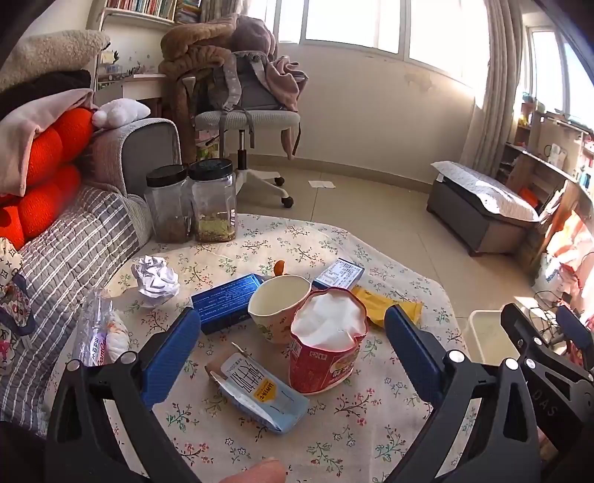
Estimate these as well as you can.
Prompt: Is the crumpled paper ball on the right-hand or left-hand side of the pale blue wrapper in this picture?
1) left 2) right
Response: 1

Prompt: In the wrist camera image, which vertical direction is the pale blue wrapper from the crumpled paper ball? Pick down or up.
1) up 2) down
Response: 2

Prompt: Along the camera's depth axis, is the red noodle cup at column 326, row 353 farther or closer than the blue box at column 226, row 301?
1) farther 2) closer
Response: 2

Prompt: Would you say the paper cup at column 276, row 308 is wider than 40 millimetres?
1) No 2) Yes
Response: 2

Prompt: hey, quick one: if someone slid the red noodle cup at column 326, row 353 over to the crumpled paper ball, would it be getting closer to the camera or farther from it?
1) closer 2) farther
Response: 2

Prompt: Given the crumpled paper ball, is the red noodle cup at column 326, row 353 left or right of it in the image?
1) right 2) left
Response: 1

